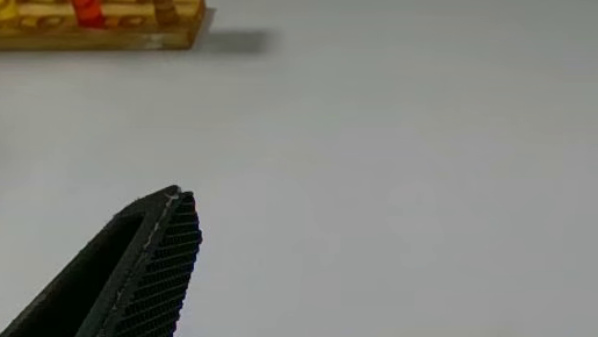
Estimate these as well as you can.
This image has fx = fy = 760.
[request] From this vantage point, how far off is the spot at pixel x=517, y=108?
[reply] 0.517 metres
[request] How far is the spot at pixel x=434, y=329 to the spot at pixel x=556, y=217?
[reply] 0.120 metres
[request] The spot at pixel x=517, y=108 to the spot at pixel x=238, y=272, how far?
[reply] 0.244 metres
